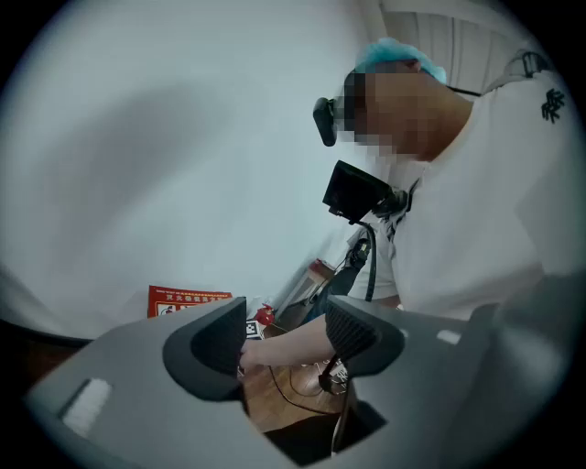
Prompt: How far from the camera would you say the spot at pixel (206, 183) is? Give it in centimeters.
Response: 36.9 cm

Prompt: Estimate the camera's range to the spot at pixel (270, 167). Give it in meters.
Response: 0.482 m

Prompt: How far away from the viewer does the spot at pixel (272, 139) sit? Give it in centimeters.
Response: 43.1 cm

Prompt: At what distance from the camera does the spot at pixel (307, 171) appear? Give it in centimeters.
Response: 60.4 cm

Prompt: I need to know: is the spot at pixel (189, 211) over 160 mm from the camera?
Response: Yes

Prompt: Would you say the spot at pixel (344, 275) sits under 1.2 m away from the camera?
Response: Yes

